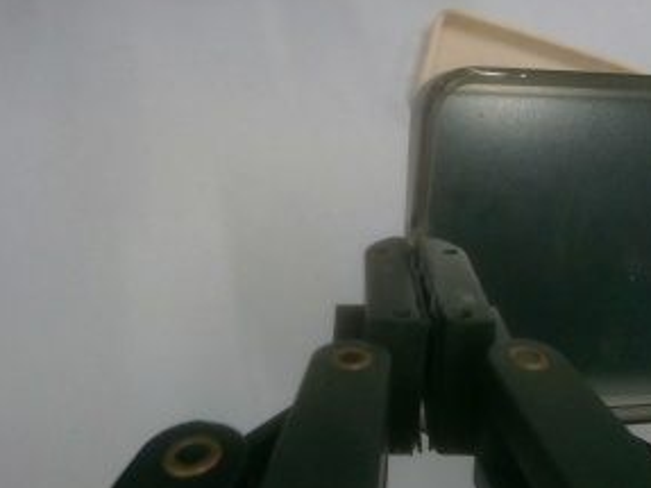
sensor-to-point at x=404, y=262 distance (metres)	0.100
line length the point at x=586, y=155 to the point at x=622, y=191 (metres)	0.017
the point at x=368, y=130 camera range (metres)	0.238
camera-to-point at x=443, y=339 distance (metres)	0.076
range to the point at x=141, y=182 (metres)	0.210
